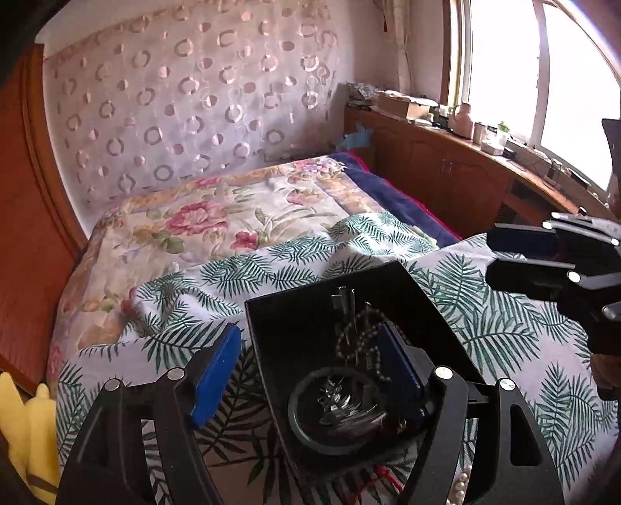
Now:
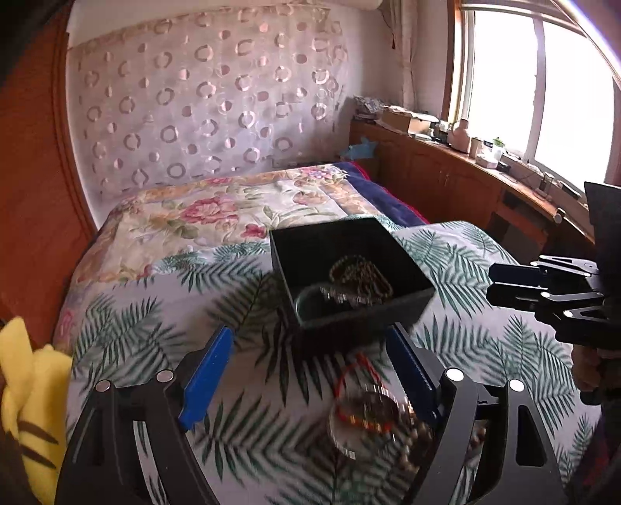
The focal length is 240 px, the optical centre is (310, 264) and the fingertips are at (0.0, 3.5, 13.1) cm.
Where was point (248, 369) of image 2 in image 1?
[241, 486]
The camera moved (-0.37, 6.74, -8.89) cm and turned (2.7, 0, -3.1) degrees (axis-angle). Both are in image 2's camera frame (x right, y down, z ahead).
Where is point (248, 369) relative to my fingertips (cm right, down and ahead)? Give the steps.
Match in image 1: (241, 486)
Lens distortion: too large to triangulate
Estimated depth ≈ 19.0 cm
Right of the camera ≈ -5.4 cm
Down from the camera ≈ 9.2 cm
Offset = (right, down, depth) − fingertips = (-5.4, 9.2, 19.0) − (0.0, 3.5, 13.1) = (-5.4, 5.7, 5.9) cm
Between the fingers? no
